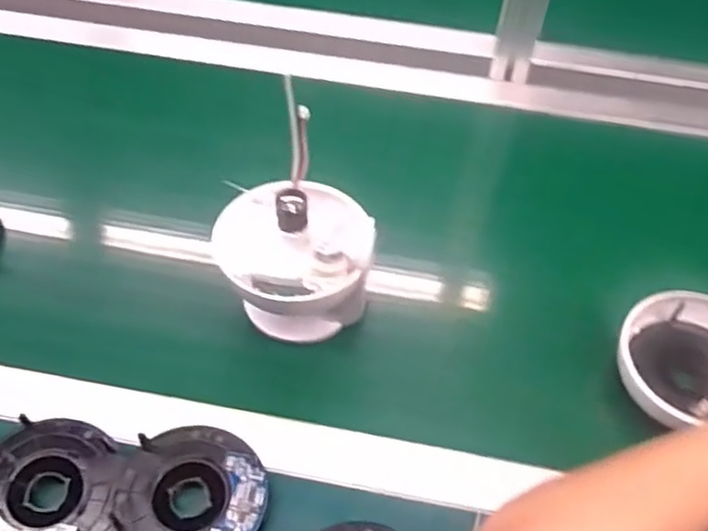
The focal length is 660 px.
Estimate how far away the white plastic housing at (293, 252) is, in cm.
51.7
